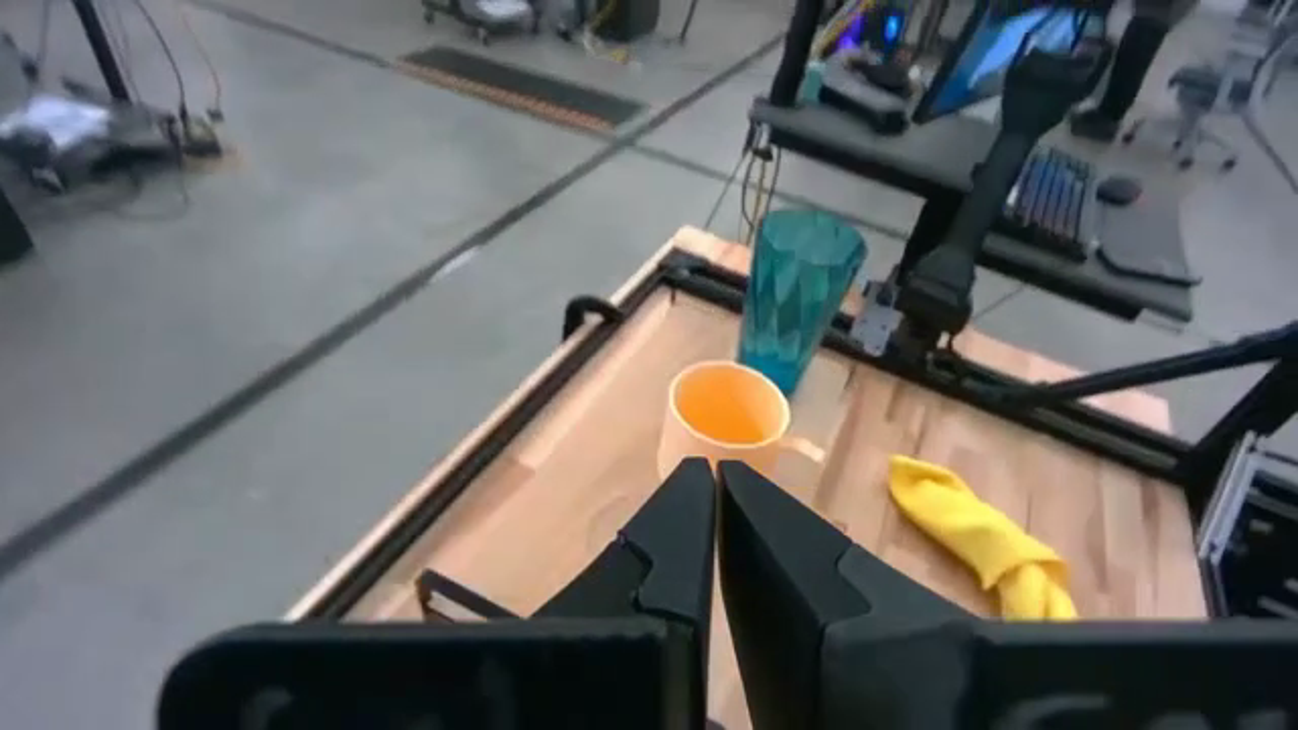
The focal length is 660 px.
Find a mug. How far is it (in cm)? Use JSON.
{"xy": [727, 406], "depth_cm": 55.0}
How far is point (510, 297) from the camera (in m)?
2.360
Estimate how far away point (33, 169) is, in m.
2.426
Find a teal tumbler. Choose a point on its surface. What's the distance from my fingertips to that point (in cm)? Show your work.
Where the fingertips would meet: pixel (715, 486), depth ≈ 11.0 cm
Teal tumbler: pixel (808, 252), depth ≈ 62.3 cm
Ahead = object depth - fingertip depth = 62.3 - 11.0 = 51.3 cm
Right of the fingertips ≈ 13.6 cm
Down from the fingertips ≈ -13.2 cm
Straight-line distance = √(ahead² + right² + down²) = √(51.3² + 13.6² + (-13.2)²) = 54.7 cm
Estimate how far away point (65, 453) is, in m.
1.635
